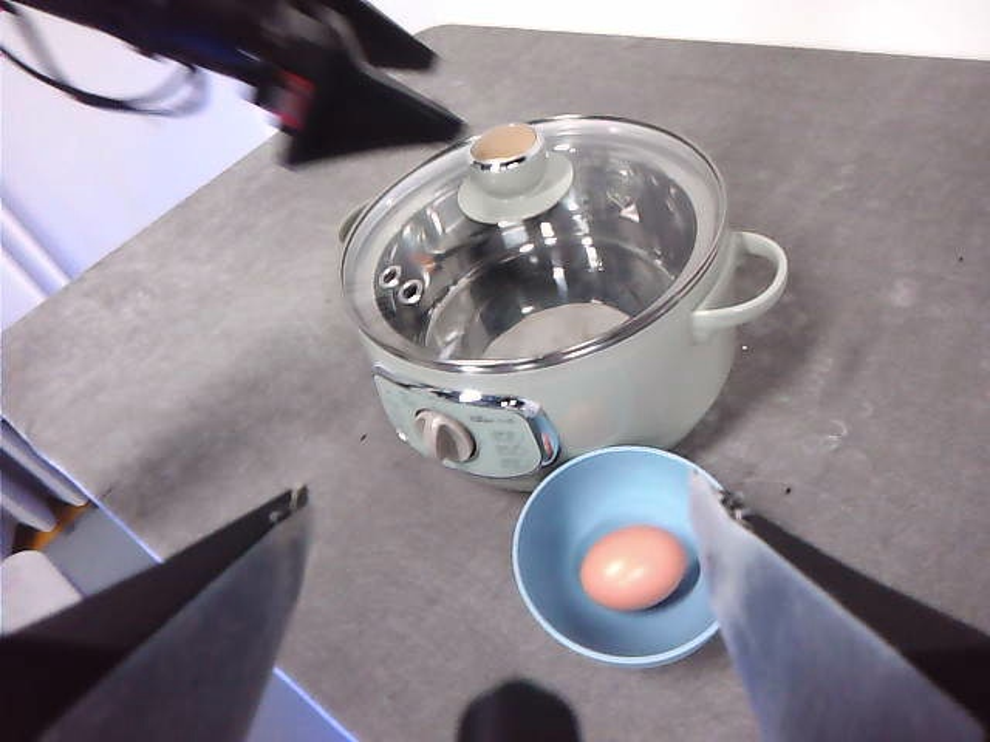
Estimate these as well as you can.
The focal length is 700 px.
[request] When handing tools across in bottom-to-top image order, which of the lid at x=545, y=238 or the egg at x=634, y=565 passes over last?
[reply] the lid
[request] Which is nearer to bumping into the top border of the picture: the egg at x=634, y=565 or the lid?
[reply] the lid
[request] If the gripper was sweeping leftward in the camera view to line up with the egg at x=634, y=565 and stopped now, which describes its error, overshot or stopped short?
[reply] overshot
